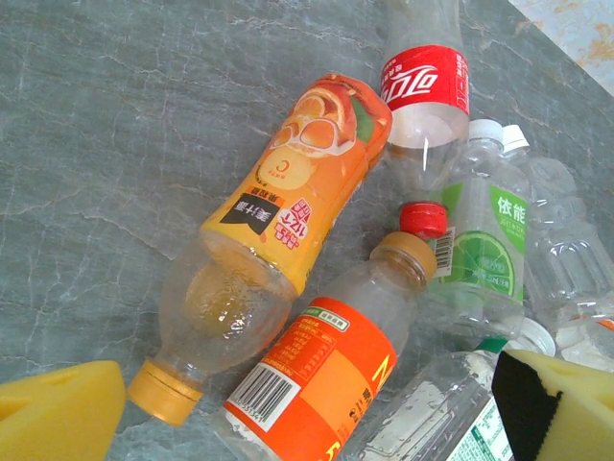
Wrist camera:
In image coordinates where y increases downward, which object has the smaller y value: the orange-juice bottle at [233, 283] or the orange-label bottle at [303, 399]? the orange-juice bottle
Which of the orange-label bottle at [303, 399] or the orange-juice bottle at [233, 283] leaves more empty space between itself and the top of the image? the orange-label bottle
